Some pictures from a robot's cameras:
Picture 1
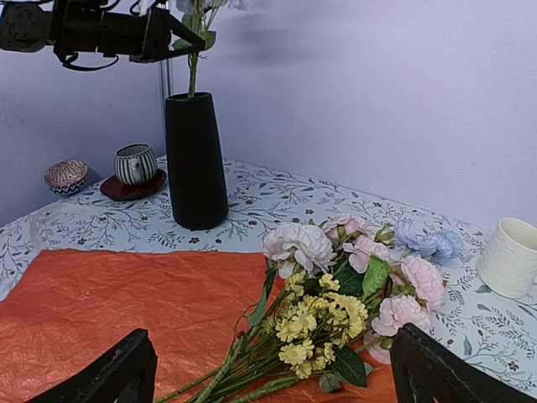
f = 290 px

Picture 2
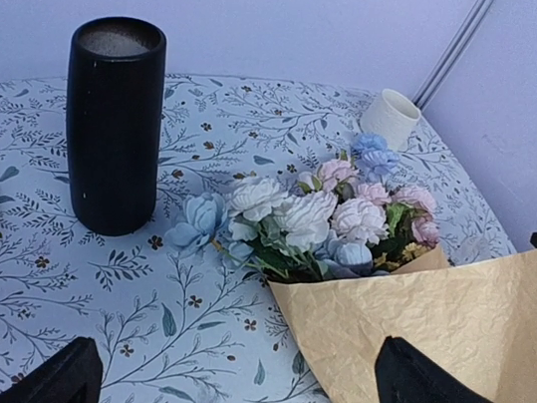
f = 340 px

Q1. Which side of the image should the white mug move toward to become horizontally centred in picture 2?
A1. left

